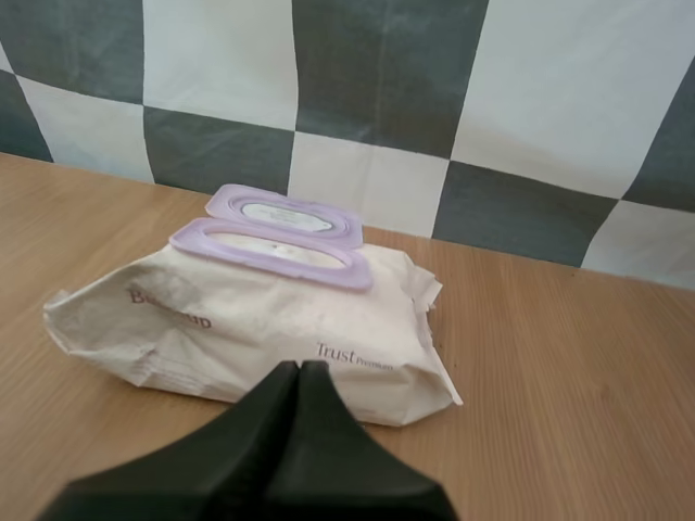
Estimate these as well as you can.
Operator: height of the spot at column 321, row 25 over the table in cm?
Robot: 17.9 centimetres
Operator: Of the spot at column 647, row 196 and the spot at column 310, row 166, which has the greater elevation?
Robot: the spot at column 647, row 196
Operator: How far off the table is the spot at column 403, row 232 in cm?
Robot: 0.0 centimetres
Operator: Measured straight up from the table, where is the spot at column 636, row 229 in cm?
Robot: 5.6 centimetres
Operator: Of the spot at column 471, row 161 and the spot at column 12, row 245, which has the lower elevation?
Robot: the spot at column 12, row 245
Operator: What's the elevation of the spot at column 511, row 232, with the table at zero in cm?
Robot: 2.4 centimetres
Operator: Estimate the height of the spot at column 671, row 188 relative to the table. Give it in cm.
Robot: 10.2 centimetres
